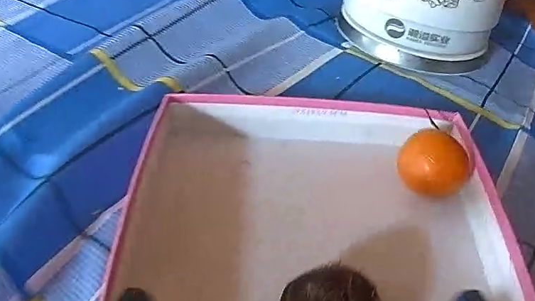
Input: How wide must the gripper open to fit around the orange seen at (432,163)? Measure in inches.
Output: Around 1.6 inches.
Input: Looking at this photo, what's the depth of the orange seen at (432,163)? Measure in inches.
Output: Around 8.9 inches.
